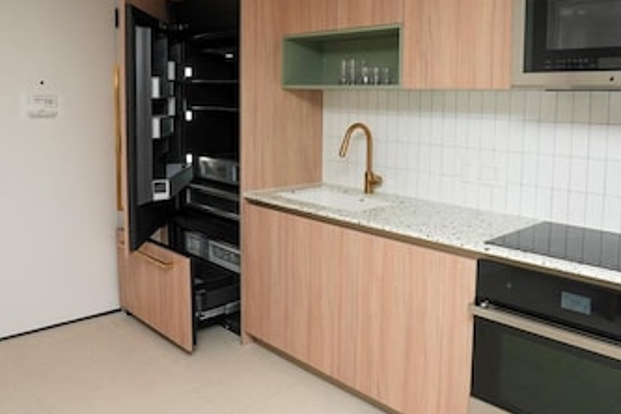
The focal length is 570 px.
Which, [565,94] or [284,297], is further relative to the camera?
[284,297]

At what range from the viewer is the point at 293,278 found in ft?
9.83

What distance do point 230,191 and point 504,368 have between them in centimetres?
186

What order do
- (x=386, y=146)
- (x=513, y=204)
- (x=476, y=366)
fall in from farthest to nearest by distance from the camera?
(x=386, y=146)
(x=513, y=204)
(x=476, y=366)

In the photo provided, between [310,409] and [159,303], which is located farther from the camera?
[159,303]

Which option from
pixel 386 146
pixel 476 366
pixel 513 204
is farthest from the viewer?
pixel 386 146

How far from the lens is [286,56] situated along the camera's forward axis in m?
3.20

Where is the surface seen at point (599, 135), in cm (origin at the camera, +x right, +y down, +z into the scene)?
(120, -30, 230)

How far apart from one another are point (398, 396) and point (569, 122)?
1398mm

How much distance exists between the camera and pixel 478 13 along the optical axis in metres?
2.29

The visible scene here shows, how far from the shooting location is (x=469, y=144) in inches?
109

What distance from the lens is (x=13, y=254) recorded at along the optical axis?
11.4ft

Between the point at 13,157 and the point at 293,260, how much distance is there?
175 centimetres

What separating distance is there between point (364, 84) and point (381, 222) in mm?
817

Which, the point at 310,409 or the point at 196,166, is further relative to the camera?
the point at 196,166

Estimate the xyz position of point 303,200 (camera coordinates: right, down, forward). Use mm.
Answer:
(-34, -43, 3071)

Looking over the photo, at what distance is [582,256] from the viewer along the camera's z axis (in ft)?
6.40

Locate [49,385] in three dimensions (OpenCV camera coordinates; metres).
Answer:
(-1.28, 0.86, 3.01)

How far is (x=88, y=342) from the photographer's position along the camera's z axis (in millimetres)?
3487

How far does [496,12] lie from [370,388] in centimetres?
175

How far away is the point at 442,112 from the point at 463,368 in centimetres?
126

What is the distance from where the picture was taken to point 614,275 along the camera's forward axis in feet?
5.79

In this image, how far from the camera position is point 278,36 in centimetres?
316
